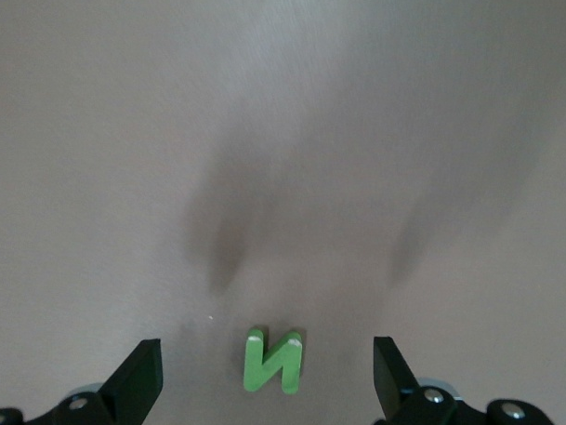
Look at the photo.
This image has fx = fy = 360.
Query: Give me the range from the camera to the spot at pixel (x=506, y=359).
Result: 20.0 centimeters
Query: depth from camera for the green N-shaped letter at (x=271, y=360)
Result: 19.2 centimeters
Query: Estimate how far the spot at pixel (x=506, y=359) lies from the green N-shaped letter at (x=271, y=360) in the physical scene.
Result: 13.4 centimeters
Query: How far is the spot at pixel (x=259, y=318) from me, looking through this camera?
Result: 19.6 centimeters
Query: For this image, determine the depth of the spot at pixel (x=161, y=402).
Result: 20.5 centimeters
